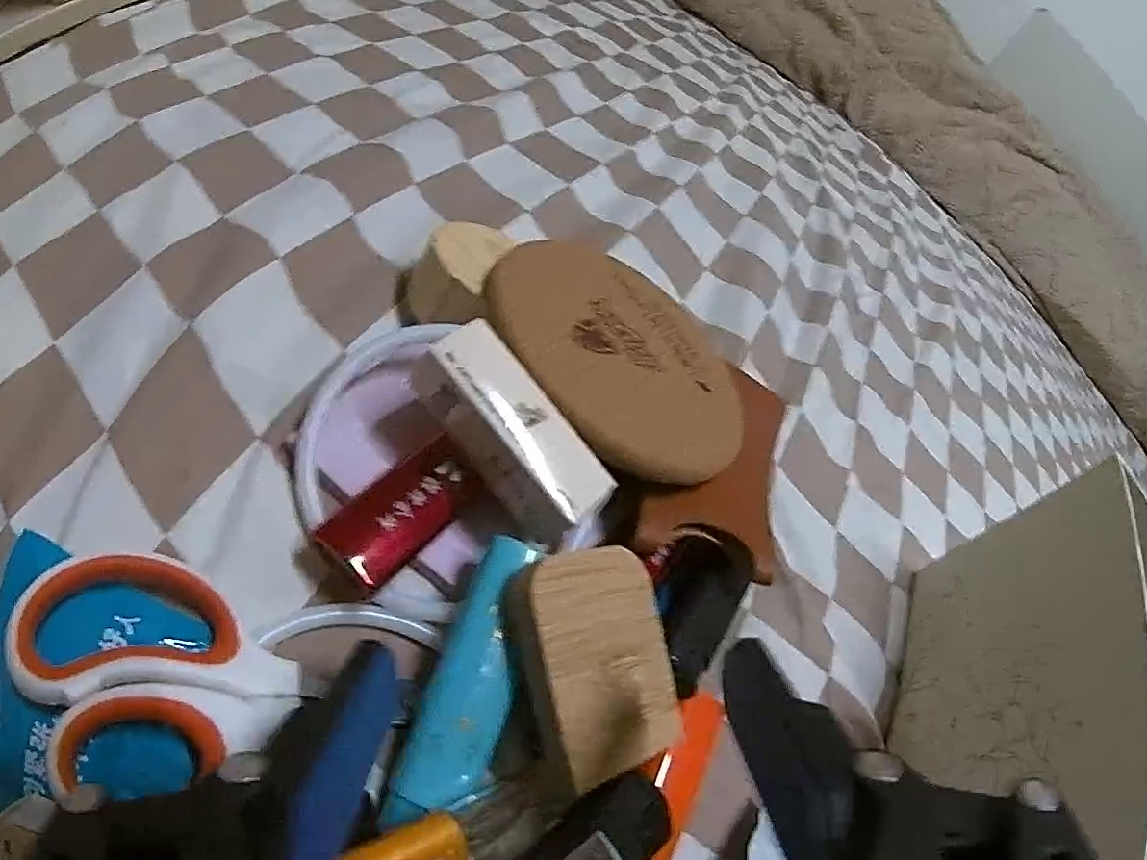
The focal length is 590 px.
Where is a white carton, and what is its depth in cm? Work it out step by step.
Pixel: (521, 425)
Opposite edges: (436, 343), (582, 523)
Apparent size = sqrt((582 - 436)^2 + (523 - 343)^2) = 232 px
Actual size ≈ 5.6 cm
Distance = focal length * actual size / apparent size = 590 * 5.6 / 232 = 14.2 cm
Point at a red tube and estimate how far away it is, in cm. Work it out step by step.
Pixel: (395, 521)
Opposite edges: (374, 480), (426, 546)
Apparent size = sqrt((426 - 374)^2 + (546 - 480)^2) = 84 px
Actual size ≈ 2.1 cm
Distance = focal length * actual size / apparent size = 590 * 2.1 / 84 = 14.8 cm
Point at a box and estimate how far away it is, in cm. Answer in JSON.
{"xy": [1021, 657], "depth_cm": 14.9}
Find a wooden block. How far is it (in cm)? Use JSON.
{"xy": [598, 665], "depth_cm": 12.7}
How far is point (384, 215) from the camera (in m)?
0.194
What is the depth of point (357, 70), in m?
0.232
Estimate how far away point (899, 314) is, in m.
0.352
